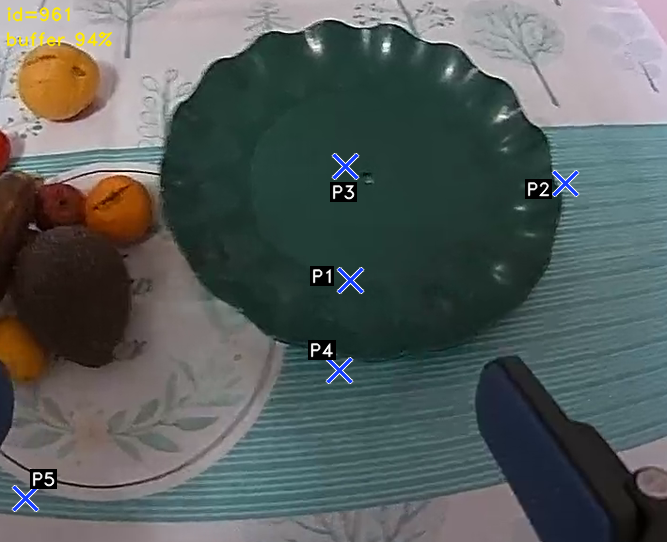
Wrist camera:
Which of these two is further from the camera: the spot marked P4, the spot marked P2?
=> the spot marked P2
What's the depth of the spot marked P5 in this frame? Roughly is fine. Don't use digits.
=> twenty-five centimetres
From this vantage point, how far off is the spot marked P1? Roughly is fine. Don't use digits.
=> thirty-two centimetres
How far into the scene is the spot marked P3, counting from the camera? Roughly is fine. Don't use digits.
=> thirty-five centimetres
